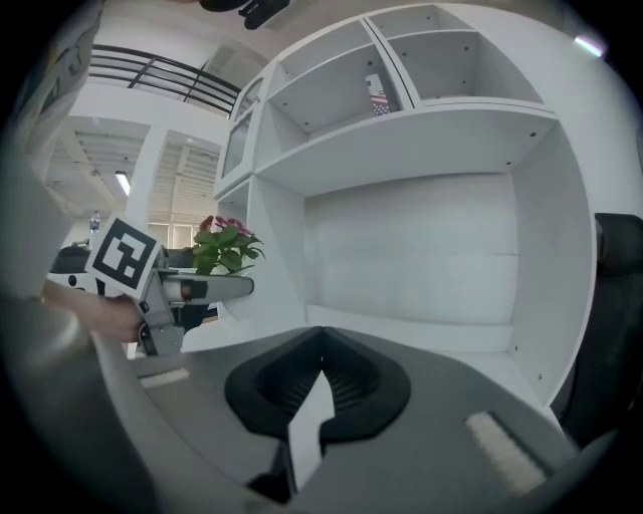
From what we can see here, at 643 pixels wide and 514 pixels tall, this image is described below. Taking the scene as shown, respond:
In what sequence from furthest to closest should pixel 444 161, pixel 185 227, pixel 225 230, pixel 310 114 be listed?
pixel 185 227 → pixel 310 114 → pixel 444 161 → pixel 225 230

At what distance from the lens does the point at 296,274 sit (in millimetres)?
533

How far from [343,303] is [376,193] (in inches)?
16.59

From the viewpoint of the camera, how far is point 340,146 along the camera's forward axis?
27.5cm

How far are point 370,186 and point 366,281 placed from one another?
338mm

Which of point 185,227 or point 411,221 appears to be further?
point 185,227

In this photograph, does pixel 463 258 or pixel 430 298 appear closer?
pixel 463 258

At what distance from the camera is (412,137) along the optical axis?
22.2 cm

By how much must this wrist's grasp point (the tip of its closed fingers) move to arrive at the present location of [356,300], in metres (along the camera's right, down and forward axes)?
(0.127, 0.117, 0.423)

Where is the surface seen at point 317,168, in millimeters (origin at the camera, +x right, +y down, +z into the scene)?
(-13, -225, 364)

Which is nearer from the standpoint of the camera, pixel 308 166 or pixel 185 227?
pixel 308 166

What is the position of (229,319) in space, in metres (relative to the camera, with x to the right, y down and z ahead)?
(-0.388, 0.274, 0.541)

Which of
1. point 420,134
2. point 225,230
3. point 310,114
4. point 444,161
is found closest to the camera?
point 225,230

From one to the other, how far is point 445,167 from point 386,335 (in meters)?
0.513

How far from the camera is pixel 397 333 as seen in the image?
40.4 centimetres

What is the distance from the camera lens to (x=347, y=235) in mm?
552

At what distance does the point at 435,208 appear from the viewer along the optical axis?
38.0cm

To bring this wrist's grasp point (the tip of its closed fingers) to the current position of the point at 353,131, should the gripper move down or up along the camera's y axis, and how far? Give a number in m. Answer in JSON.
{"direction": "up", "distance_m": 0.277}

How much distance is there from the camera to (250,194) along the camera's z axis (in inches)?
14.86

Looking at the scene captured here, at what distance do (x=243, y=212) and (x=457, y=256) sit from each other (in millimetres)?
812

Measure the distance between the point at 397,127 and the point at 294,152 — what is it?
21.4cm

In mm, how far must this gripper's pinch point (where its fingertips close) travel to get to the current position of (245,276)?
124

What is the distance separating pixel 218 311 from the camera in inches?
21.19

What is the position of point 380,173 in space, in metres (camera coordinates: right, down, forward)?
(0.160, -0.226, 0.379)

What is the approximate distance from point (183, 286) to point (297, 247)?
0.423 metres

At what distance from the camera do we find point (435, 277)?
1.252 ft

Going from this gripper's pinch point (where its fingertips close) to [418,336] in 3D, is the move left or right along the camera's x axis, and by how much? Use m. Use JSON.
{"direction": "right", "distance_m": 0.287}
